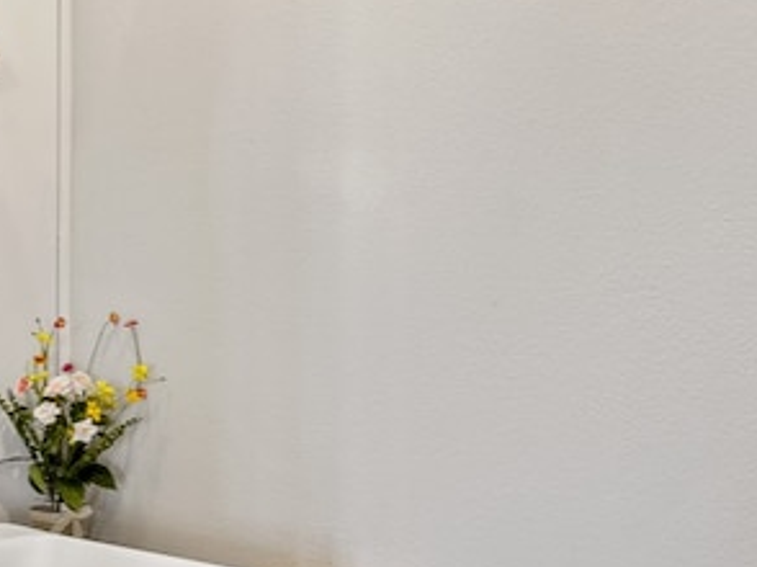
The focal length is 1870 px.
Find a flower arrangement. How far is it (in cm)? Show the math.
Position in the image: (73, 413)
Endpoints: (50, 509), (112, 313)
Size in pixels = √((112 − 50)² + (509 − 313)²) = 206 px
Actual size ≈ 25.2 cm
Distance = focal length × actual size ÷ size in pixels = 1870 × 25.2 ÷ 206 = 228.8 cm
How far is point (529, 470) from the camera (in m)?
1.999
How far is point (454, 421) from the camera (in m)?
2.051
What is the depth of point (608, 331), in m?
1.947
